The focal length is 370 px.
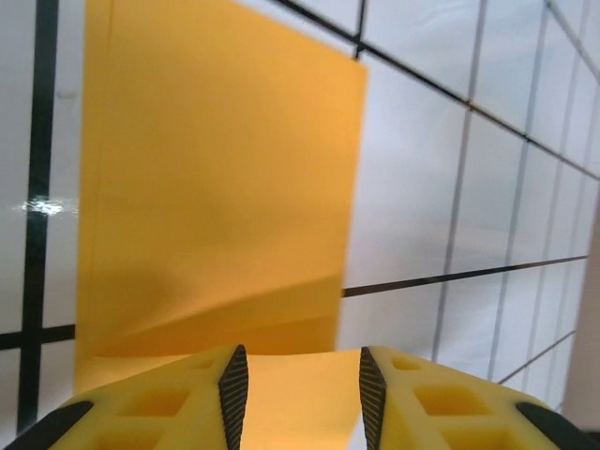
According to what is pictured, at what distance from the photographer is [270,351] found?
0.439 ft

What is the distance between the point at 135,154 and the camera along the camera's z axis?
9.4cm

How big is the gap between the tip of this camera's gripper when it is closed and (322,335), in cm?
5.9

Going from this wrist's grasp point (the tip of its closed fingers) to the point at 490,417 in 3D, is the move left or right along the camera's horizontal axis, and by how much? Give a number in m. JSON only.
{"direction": "right", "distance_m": 0.030}

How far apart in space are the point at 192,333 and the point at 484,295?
0.734 feet

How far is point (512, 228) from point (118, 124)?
0.934ft

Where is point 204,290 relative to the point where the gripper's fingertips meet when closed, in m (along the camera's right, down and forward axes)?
(-0.030, -0.015, 0.019)

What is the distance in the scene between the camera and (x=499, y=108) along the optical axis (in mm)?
238

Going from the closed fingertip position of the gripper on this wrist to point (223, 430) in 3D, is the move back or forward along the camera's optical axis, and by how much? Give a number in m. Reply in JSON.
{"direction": "back", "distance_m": 0.018}

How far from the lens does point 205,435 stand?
64 mm

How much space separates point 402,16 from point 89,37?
12.9 centimetres

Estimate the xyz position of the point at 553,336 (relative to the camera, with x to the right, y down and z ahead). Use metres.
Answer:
(0.291, 0.124, 0.418)

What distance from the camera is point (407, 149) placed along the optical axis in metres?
0.174

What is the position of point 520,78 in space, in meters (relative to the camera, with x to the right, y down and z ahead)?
(0.155, -0.104, 0.255)

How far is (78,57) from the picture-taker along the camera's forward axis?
8.3cm

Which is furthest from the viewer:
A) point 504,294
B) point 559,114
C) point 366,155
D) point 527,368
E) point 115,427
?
point 527,368

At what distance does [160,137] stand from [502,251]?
26.3 cm

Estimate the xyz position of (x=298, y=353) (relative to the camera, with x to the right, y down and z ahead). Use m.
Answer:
(0.000, 0.049, 0.144)

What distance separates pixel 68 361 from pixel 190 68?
82mm

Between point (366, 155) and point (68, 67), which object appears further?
point (366, 155)

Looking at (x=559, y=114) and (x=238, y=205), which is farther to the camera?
(x=559, y=114)

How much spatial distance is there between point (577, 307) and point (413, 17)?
49.2 cm

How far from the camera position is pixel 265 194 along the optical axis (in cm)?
12.3

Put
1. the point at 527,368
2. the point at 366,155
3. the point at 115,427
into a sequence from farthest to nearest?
1. the point at 527,368
2. the point at 366,155
3. the point at 115,427

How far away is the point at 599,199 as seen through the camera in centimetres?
47.2

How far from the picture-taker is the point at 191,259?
4.27 inches

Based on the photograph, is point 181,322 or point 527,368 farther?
point 527,368
